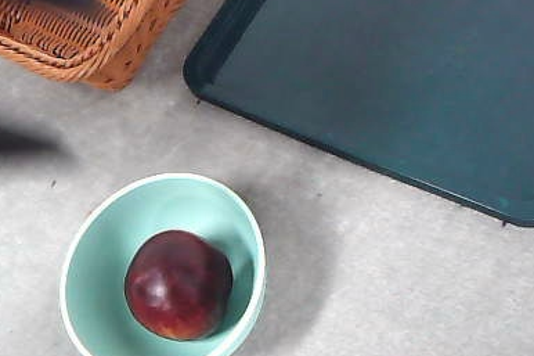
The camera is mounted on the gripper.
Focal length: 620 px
To grasp the plum seen at (179, 283), what opening width is needed? Tell me briefly.
=> 2.3 inches wide.
What distance separates the plum seen at (179, 283) from the camera? Tell me briefly.
=> Roughly 13.0 inches from the viewpoint.
If I'm looking through this camera, how far away is the tray seen at (425, 65)? Tell me briefly.
=> Looks like 15.3 inches.
The plum seen at (179, 283) to the tray seen at (425, 65), how far? Tell me briefly.
=> I get 8.2 inches.
